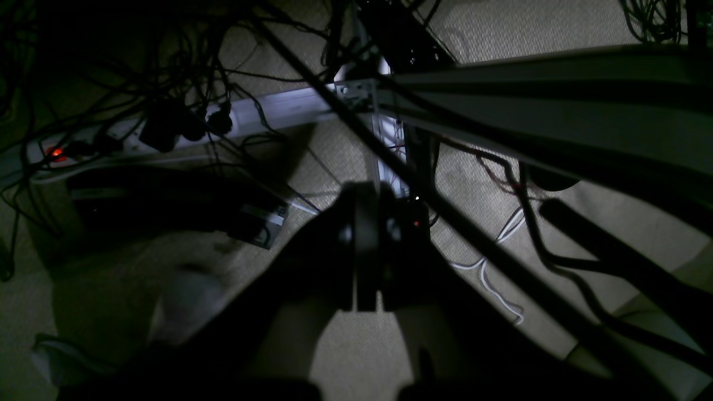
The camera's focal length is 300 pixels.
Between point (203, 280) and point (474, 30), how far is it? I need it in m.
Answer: The distance from point (474, 30) to point (203, 280) is 0.740m.
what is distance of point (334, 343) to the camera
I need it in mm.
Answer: The depth of point (334, 343) is 759mm.
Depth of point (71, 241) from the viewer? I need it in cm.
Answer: Point (71, 241) lies at roughly 53.6cm from the camera.
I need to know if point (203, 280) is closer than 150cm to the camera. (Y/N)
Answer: Y
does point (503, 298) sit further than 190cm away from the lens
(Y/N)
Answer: N
